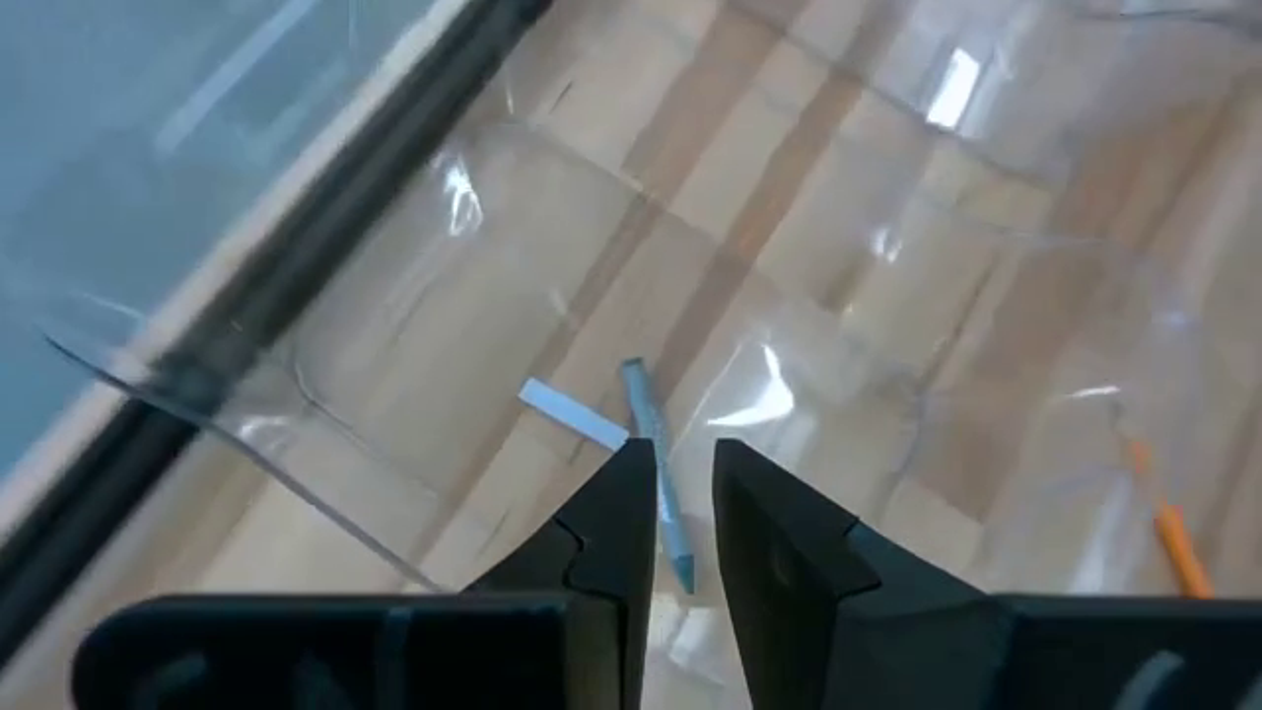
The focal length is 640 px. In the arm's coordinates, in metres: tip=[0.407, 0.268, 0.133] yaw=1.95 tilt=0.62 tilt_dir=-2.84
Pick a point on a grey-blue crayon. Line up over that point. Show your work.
Grey-blue crayon: at (637, 381)
Going straight down, the gripper lands at: (642, 509)
Error right in the picture: about -0.002 m
Error up in the picture: about 0.049 m
Picture right, in the arm's axes = (cos(yaw), sin(yaw)) = (cos(1.95), sin(1.95)) = (-0.370, 0.929)
Picture up, in the arm's axes = (-sin(yaw), cos(yaw)) = (-0.929, -0.370)
Move = error right * picture right + error up * picture up = -0.002 * (-0.370, 0.929) + 0.049 * (-0.929, -0.370) = (-0.045, -0.020) m
Goal = tip + move = (0.407, 0.268) + (-0.045, -0.020) = (0.362, 0.248) m
Distance to move = sqrt((-0.045)^2 + (-0.020)^2) = 0.049 m
Lined up before the move (within 0.02 m)? 0.049 >= 0.02, so no
